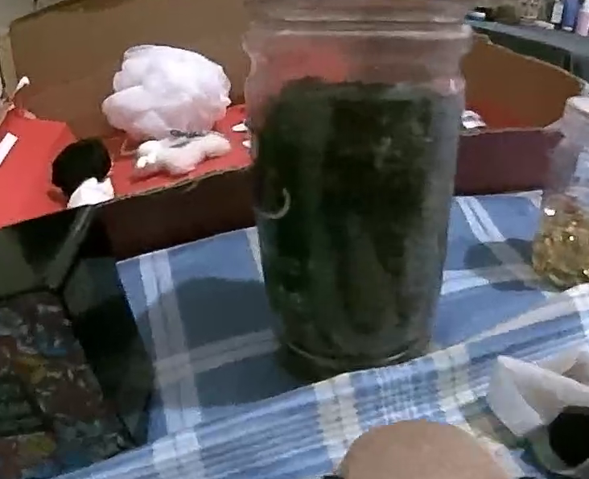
what is distance of the spot at pixel (492, 2) to the camera
Give it in mm. Roughly is fine. Leave out the unit.
Answer:
1123
what is distance of the spot at pixel (440, 394) to the camera
Give it in mm. Roughly is fine. Leave out the unit.
Answer:
138
what is distance of the spot at pixel (457, 80) to the camera
Give it in mm. Roughly is fine. Leave out the unit.
Answer:
114
what is distance of the spot at pixel (76, 162) to the camera
Give it in mm. Roughly is fine. Leave out the unit.
Answer:
295
what is distance of the spot at pixel (531, 14) to the camera
Give it in mm. Roughly is fine. Leave out the unit.
Answer:
1144
what is distance of the spot at pixel (205, 145) to the camera
Give it in mm. Roughly is fine. Leave out the unit.
Answer:
319
What depth does the camera see the spot at pixel (399, 286) at, in mm? Roughly is fine. Leave out the unit.
Answer:
132
